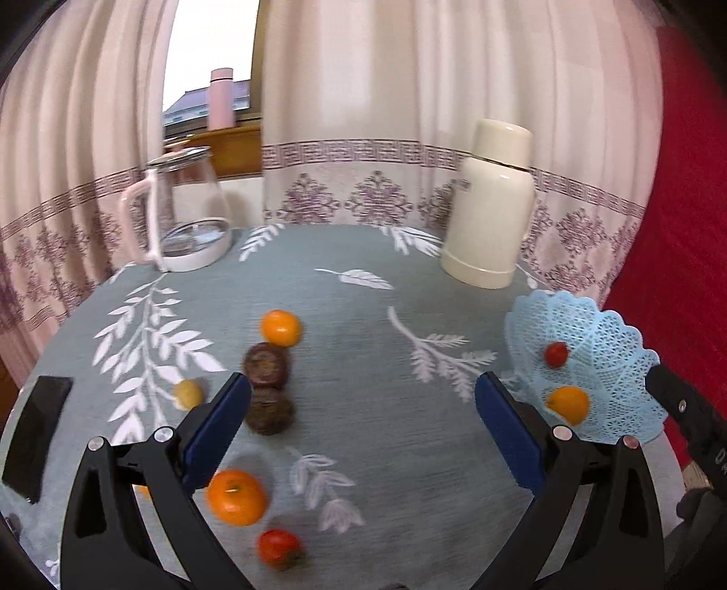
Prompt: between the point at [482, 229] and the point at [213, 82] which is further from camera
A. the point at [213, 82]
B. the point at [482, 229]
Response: A.

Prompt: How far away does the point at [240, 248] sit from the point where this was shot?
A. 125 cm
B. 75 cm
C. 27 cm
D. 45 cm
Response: D.

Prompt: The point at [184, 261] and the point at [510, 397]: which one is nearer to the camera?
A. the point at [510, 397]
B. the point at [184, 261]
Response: A.

